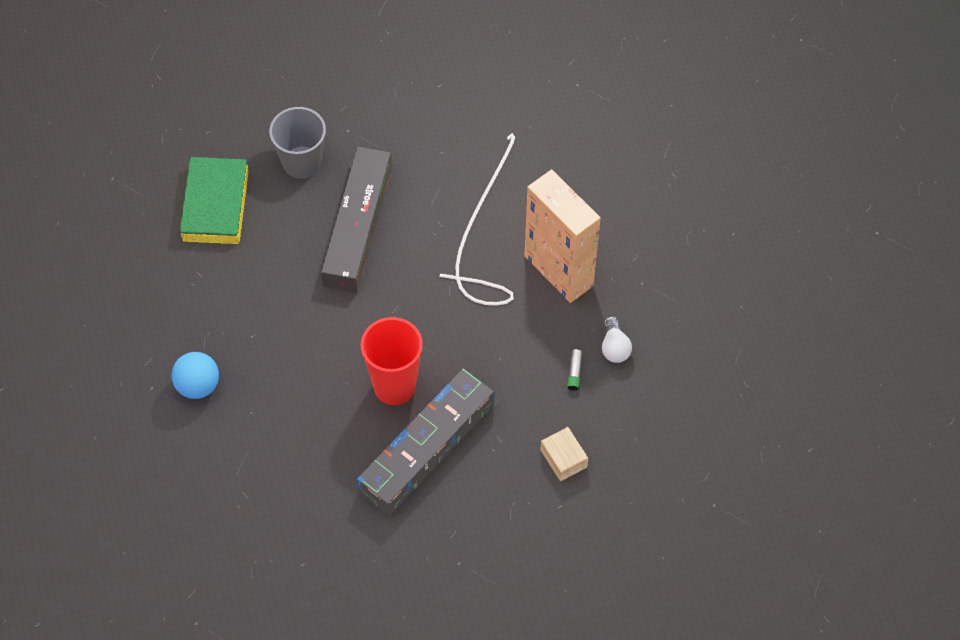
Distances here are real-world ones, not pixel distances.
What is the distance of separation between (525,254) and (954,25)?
2.257ft

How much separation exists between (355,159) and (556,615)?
65.1 cm

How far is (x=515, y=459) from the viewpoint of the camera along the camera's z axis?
245.8 cm

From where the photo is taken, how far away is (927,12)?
2776 millimetres

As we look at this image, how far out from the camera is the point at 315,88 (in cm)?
271.3

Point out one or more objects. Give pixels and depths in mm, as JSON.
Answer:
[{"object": "cup", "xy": [392, 353], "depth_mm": 2481}, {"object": "bulb", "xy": [615, 342], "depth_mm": 2493}]

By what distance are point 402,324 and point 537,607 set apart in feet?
1.208

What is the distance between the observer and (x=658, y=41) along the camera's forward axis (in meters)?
2.752

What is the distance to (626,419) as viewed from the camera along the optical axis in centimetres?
248.3

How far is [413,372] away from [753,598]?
1.565 feet

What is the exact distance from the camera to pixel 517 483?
2.443 meters

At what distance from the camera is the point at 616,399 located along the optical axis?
8.190ft

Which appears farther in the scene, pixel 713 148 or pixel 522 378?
pixel 713 148

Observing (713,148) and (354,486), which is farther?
(713,148)

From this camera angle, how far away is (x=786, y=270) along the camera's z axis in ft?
8.476

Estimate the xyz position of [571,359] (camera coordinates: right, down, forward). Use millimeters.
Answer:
(112, 48, 2509)

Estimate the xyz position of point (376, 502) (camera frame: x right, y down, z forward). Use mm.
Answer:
(-122, 216, 2416)
